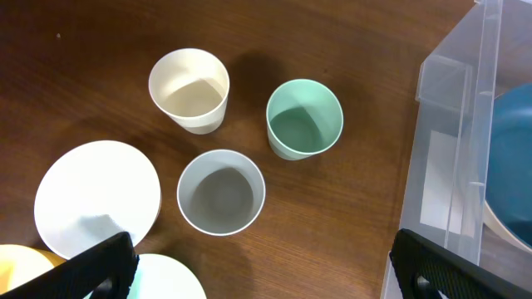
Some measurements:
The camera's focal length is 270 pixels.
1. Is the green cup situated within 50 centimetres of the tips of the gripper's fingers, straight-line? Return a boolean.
True
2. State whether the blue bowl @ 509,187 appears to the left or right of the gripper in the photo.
Right.
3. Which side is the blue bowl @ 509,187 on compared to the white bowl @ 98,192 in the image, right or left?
Right.
